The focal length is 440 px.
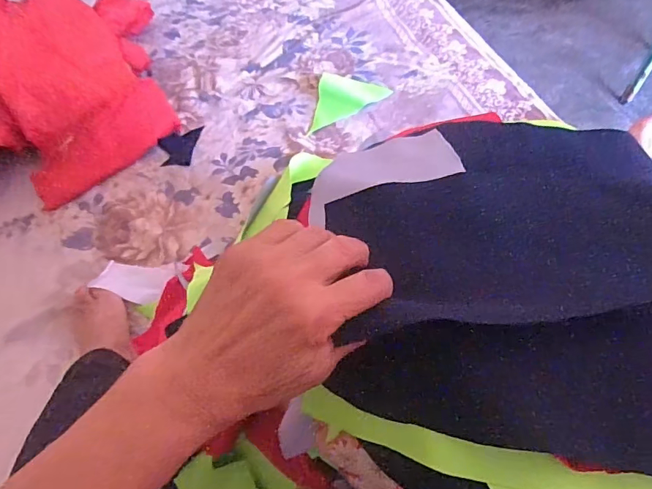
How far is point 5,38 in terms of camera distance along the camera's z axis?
0.842m

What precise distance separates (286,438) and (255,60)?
2.849 feet

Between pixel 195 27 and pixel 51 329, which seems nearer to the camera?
pixel 51 329

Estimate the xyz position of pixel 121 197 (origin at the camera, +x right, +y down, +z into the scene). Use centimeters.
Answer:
(-34.2, -7.9, 78.8)

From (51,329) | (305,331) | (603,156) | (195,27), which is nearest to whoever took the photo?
(305,331)

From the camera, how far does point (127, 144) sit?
33.45 inches

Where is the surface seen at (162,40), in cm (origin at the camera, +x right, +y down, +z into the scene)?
(-37.0, -46.8, 106.2)

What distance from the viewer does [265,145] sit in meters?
0.841

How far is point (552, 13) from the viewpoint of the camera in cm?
194.8

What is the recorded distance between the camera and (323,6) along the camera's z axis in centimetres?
106.9

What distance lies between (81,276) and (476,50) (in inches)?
34.30

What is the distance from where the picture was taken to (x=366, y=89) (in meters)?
0.897

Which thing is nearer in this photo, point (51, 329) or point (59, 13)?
point (51, 329)

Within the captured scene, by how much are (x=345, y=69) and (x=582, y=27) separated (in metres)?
1.546

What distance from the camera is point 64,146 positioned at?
82.5 centimetres

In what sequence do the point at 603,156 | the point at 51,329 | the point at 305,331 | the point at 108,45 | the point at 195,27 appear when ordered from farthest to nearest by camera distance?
the point at 195,27 → the point at 108,45 → the point at 51,329 → the point at 603,156 → the point at 305,331

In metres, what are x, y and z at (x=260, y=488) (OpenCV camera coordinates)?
(-0.075, 0.283, 0.519)

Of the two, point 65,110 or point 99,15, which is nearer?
point 65,110

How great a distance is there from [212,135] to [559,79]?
1535 mm

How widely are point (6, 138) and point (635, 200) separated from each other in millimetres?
950

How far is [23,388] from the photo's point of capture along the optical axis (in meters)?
0.699

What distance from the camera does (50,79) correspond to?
81.8cm

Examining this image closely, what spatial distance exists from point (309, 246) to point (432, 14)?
3.215ft
